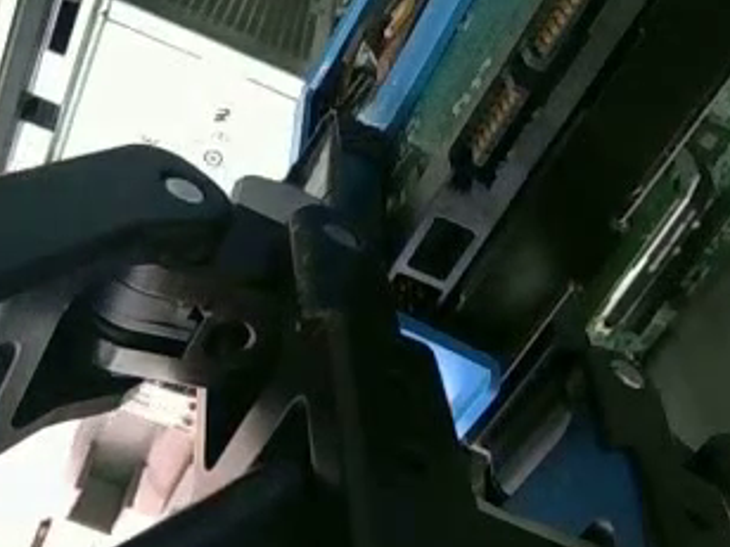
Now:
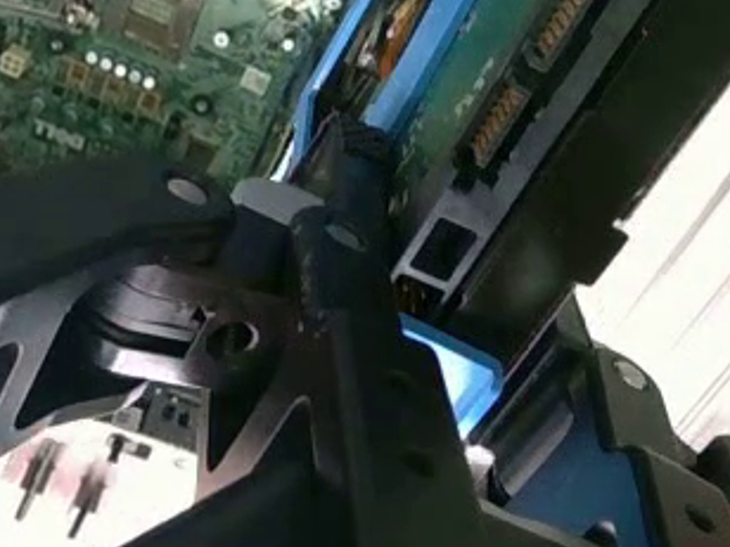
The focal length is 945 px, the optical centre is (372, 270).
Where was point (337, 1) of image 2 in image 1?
hidden
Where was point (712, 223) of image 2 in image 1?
out of view
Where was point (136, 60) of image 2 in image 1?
hidden
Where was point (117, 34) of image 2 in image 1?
hidden
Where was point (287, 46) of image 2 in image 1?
hidden
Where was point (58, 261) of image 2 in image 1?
on the gripper
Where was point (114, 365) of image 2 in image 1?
moved
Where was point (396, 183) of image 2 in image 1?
moved
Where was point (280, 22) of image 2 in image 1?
hidden
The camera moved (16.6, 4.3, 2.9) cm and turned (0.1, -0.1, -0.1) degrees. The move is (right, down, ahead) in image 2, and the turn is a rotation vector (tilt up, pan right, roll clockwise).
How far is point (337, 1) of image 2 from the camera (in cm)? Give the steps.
Match in image 1: hidden, so can't triangulate
Depth ~ 44.0 cm
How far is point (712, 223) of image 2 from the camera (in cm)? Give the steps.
Match in image 1: out of view, so can't triangulate
Depth ~ 52.6 cm
